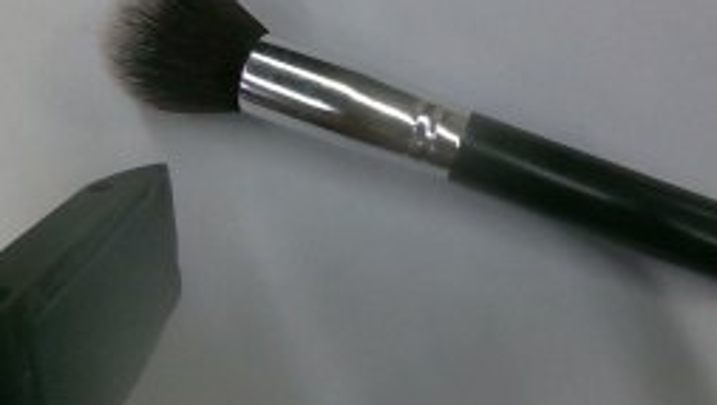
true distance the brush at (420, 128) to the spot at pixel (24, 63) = 4.4 inches
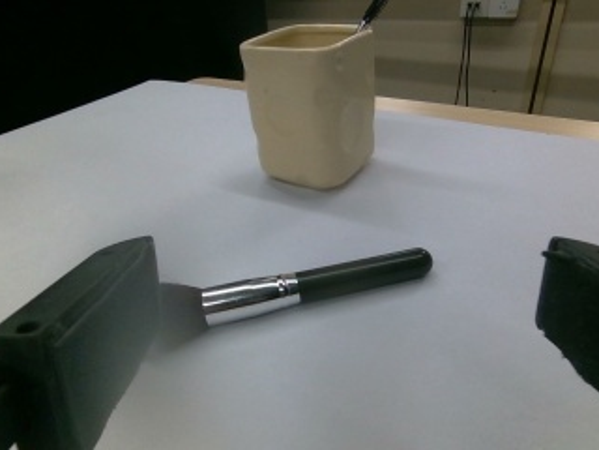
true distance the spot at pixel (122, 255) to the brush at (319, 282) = 6.2 inches
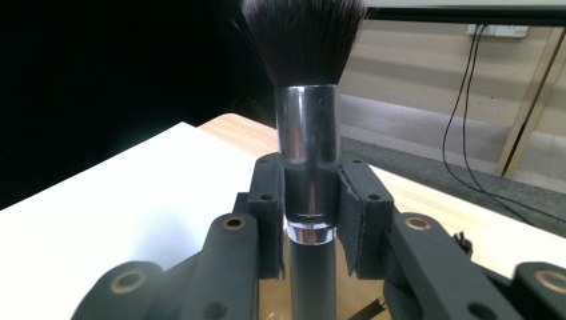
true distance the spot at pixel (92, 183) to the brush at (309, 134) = 17.3 inches
